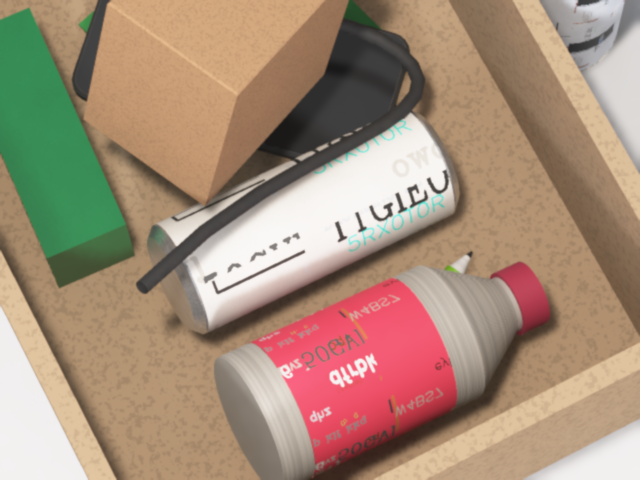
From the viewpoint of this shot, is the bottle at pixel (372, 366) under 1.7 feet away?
no
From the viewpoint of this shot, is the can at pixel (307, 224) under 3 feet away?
no
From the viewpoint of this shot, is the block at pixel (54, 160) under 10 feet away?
yes
